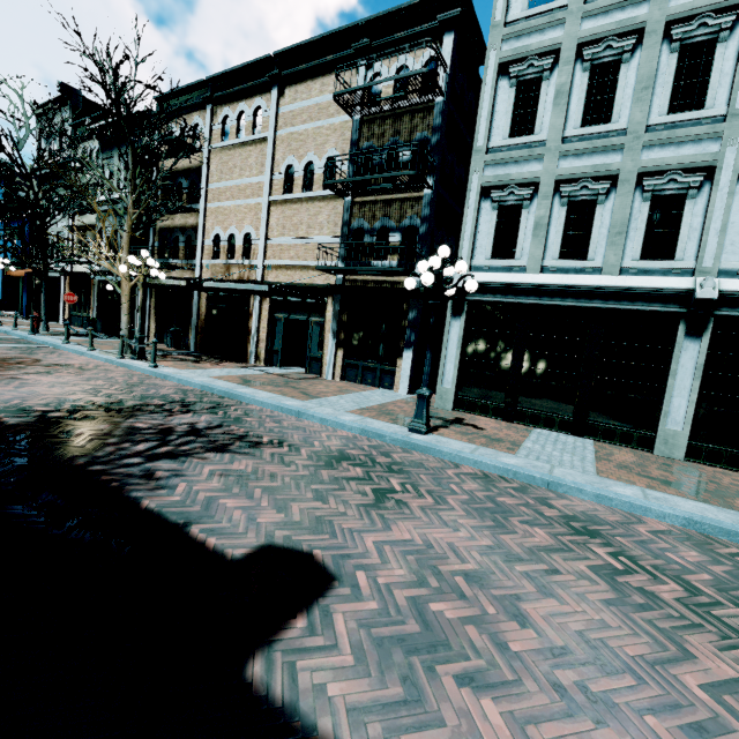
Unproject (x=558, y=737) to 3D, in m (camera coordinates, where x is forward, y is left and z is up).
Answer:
(2.00, -1.02, -1.99)

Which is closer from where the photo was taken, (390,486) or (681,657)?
(681,657)

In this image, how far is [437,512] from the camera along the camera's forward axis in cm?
444

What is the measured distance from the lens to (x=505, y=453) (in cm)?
673

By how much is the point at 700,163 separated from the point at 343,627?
10.3m

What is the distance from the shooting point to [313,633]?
249 cm

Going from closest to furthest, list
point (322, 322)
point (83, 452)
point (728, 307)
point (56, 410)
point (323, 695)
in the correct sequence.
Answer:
point (323, 695), point (83, 452), point (56, 410), point (728, 307), point (322, 322)

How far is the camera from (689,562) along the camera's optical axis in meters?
3.96

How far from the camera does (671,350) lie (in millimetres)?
7887

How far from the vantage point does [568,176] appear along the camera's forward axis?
8633mm

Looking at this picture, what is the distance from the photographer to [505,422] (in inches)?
379

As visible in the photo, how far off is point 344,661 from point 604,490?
15.6 ft

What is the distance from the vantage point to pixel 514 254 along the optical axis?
31.0ft

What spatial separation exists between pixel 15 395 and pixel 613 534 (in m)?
10.3

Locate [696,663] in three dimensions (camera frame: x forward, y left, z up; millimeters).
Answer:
(2617, -2319, -2081)

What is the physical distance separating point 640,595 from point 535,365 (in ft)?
21.4

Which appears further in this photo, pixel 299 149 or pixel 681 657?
pixel 299 149

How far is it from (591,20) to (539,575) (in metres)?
11.5

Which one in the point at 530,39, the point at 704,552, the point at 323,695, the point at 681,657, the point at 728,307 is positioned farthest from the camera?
the point at 530,39

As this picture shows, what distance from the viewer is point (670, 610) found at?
3152 mm

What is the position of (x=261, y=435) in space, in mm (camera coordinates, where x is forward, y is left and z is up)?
(6520, 1905, -1171)

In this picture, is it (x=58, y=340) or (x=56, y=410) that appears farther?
(x=58, y=340)

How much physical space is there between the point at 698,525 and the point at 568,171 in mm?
7672
